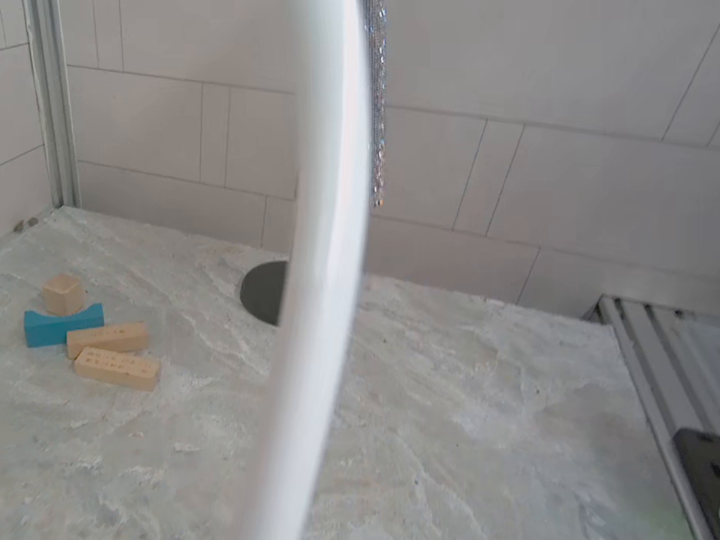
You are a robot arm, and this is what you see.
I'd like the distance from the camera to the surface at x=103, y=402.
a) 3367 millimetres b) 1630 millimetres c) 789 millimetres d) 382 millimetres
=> d
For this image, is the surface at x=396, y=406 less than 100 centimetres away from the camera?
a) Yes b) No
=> a
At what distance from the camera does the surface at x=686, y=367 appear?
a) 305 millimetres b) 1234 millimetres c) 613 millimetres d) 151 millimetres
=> c
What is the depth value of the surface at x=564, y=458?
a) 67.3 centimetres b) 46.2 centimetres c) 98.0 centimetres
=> b
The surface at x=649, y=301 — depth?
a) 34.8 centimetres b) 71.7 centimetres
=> b
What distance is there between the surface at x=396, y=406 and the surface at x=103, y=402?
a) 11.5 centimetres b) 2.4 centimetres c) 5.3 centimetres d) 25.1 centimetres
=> d
